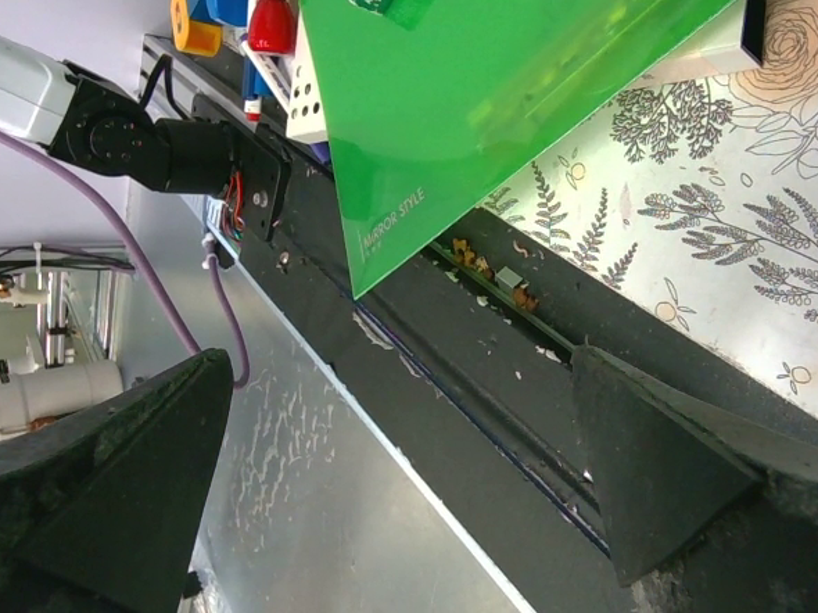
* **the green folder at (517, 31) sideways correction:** 0.051 meters to the right
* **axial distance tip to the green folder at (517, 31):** 0.175 meters
